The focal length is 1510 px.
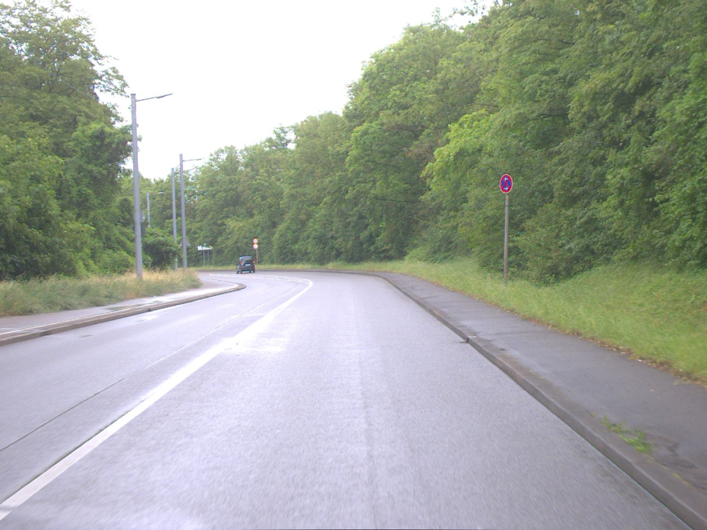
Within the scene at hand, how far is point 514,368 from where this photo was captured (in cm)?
1760

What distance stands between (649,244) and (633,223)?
2516 millimetres

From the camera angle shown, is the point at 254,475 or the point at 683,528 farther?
the point at 254,475

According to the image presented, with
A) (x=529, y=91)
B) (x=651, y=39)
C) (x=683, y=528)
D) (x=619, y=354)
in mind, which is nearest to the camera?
(x=683, y=528)

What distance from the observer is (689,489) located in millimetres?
8665

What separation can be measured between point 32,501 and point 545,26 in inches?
1503

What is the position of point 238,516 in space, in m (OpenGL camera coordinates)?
(-0.65, -1.42, -8.61)

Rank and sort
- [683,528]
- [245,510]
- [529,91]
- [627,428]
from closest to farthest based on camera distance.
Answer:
[683,528]
[245,510]
[627,428]
[529,91]

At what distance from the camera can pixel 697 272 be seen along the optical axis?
95.9ft

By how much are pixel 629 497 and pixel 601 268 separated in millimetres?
32282

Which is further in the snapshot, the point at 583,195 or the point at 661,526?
the point at 583,195

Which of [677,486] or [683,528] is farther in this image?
[677,486]

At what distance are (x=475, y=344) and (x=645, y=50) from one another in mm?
11969

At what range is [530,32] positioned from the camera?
4513 centimetres

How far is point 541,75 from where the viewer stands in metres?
44.5

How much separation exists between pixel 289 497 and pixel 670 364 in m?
7.73

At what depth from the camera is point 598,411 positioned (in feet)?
41.5

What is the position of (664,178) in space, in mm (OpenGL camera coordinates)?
(6871, 1894, -33423)

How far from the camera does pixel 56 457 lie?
10.9m

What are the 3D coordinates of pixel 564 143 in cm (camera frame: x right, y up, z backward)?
(633, 363, -4531)

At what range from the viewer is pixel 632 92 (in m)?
37.2

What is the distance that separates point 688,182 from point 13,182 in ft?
78.2

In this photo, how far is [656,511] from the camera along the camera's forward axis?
853cm
